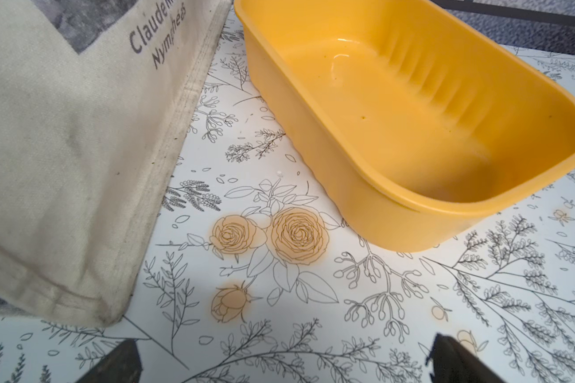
**Question:** Would a gripper entering from the left border of the photo reach the shallow yellow plastic tray seen at (428,128) sooner than one entering from the right border?
**Answer:** no

**Question:** To group a napkin with the shallow yellow plastic tray seen at (428,128), which side of the photo, left or right, should it be placed on?
**Answer:** right

**Question:** If this photo were mirrored left to right, would the part of the cloth seen at (38,30) end up on the right half?
**Answer:** yes

**Question:** Should a rope on the cloth seen at (38,30) be pulled rightwards to centre it in the frame?
**Answer:** yes

